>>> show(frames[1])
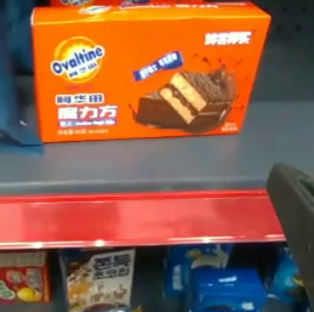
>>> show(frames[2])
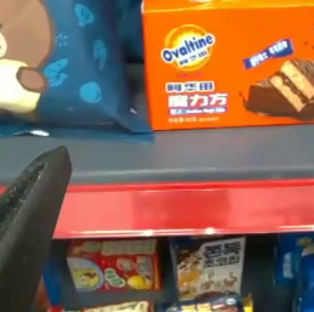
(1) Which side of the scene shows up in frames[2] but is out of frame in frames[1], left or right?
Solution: left
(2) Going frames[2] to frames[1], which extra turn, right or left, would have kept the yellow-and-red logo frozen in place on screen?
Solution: left
